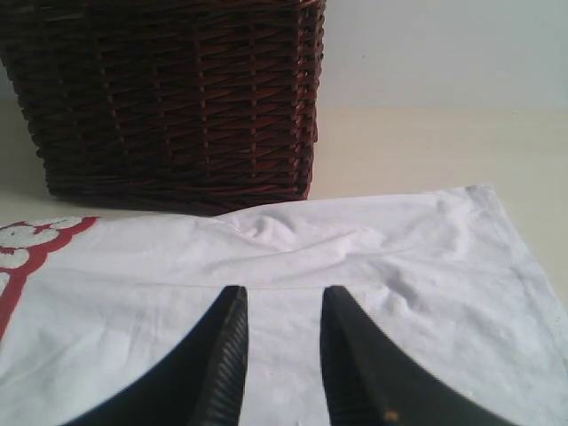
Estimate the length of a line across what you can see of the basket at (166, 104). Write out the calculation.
Actual size ~ 27.0 cm
Opposite edges: (20, 106), (314, 106)
Size in pixels = 314 - 20 = 294 px
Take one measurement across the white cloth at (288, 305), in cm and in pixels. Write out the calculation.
Actual size ~ 42.4 cm
Opposite edges: (18, 305), (560, 305)
Size in pixels = 560 - 18 = 542 px
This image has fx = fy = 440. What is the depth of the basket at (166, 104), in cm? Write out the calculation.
Depth = focal length * actual size / size in pixels = 440 * 27.0 / 294 = 40.4 cm
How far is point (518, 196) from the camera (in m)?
0.476
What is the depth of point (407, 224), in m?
0.434
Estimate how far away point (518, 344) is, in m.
0.319
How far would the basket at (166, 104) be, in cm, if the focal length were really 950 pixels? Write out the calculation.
Depth = focal length * actual size / size in pixels = 950 * 27.0 / 294 = 87.2 cm
